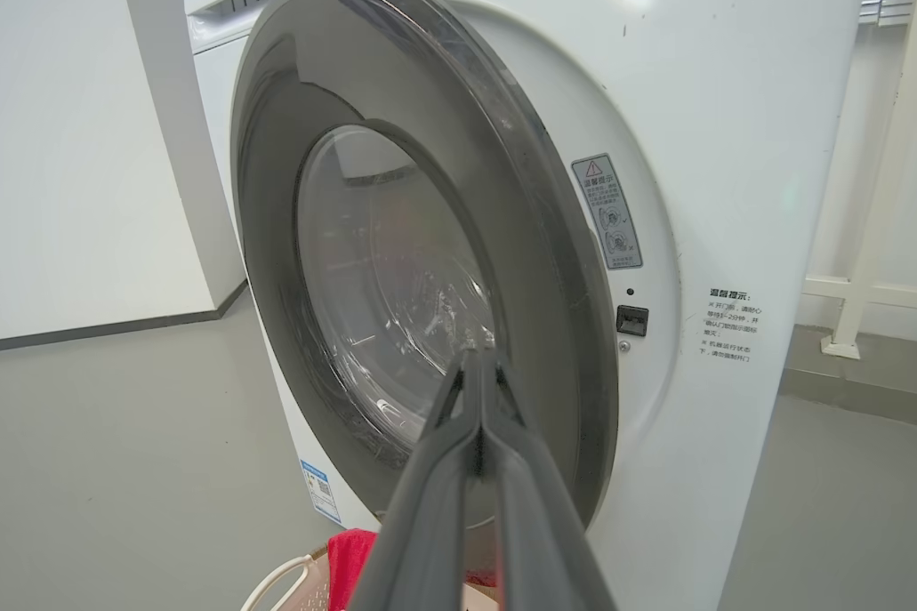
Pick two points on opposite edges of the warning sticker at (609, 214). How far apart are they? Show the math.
True size ≈ 8.0 cm
Opposite edges: (590, 158), (628, 268)
Apparent size = √((628 − 590)² + (268 − 158)²) = 116 px
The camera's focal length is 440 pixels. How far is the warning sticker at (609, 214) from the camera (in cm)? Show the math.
Depth = focal length × true size / apparent size = 440 × 8.0 / 116 = 30.3 cm
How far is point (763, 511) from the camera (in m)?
0.700
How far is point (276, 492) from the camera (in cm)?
83.3
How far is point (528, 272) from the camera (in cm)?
20.6
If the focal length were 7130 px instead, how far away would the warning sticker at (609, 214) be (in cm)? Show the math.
Depth = focal length × true size / apparent size = 7130 × 8.0 / 116 = 491.7 cm
